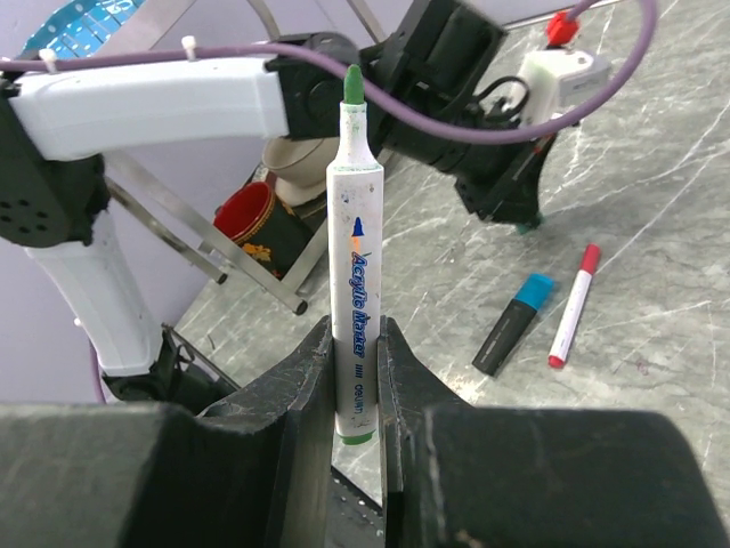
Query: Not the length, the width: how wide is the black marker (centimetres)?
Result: Looks like 2.5 centimeters.
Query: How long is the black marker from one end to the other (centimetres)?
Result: About 10.5 centimeters, I think.
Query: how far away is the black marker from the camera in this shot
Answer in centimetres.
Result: Close to 41.2 centimeters.
